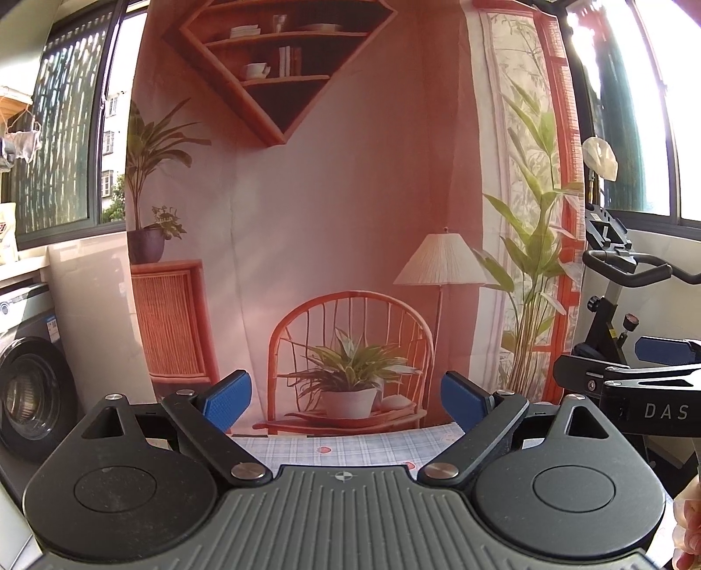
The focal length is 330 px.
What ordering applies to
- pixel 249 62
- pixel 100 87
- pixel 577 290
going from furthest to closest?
pixel 100 87 > pixel 577 290 > pixel 249 62

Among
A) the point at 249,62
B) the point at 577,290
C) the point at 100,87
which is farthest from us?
the point at 100,87

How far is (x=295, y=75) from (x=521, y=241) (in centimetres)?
69.3

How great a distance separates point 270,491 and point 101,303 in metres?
1.367

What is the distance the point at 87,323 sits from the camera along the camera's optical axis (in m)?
1.050

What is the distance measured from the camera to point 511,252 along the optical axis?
770mm

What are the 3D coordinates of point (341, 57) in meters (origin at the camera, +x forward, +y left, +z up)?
(0.609, 0.006, 0.552)

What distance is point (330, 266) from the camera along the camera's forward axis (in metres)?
0.729

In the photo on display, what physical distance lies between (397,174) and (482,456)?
0.708 m

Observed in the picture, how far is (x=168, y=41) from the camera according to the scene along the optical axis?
55.0 cm

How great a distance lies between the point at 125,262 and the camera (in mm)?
1018

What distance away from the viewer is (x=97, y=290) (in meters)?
1.030

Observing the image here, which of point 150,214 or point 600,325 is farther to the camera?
point 600,325

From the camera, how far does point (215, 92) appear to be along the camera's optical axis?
23.91 inches

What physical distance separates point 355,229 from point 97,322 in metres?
1.109

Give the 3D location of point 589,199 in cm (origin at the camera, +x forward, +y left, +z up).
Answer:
(112.0, -110.2, 43.9)

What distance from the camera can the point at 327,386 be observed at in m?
0.800

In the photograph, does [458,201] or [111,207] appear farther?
[111,207]

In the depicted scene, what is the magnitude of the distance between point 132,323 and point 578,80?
7.769 ft

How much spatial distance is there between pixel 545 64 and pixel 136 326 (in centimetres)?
166.5

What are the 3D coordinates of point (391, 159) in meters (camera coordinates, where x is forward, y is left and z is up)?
(0.684, -0.105, 0.306)

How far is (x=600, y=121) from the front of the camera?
3.653 ft
